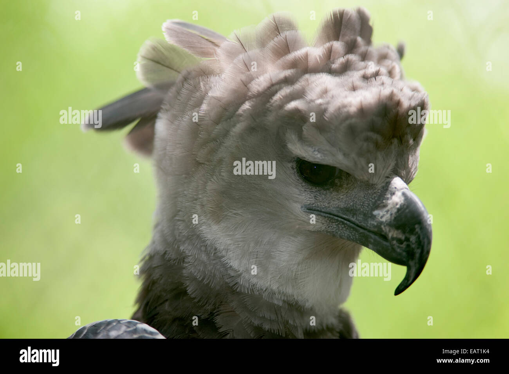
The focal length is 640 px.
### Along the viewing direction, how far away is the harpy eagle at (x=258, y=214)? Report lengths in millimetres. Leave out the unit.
317

